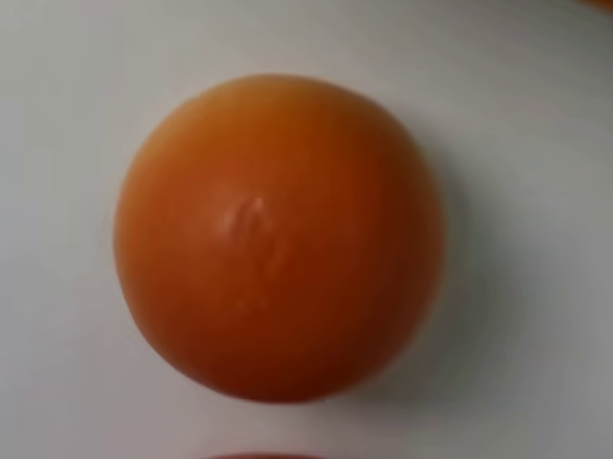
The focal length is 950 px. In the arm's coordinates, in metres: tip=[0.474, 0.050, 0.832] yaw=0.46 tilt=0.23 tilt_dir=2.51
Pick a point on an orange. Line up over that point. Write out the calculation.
Orange: pixel (278, 235)
Going straight down, the gripper lands at: (263, 285)
Offset right in the image ≈ 0.003 m
Offset up in the image ≈ 0.009 m
Image right, in the arm's axes = (cos(yaw), sin(yaw)) = (cos(0.46), sin(0.46)) = (0.896, 0.444)
Image up, in the arm's axes = (-sin(yaw), cos(yaw)) = (-0.444, 0.896)
Move = offset right × image right + offset up × image up = 0.003 × (0.896, 0.444) + 0.009 × (-0.444, 0.896) = (-0.001, 0.009) m
New position = tip + move = (0.474, 0.050) + (-0.001, 0.009) = (0.473, 0.059) m
Length of the move = √((-0.001)² + 0.009²) = 0.009 m
Lined up already (within 0.02 m)? 0.009 < 0.02, so yes
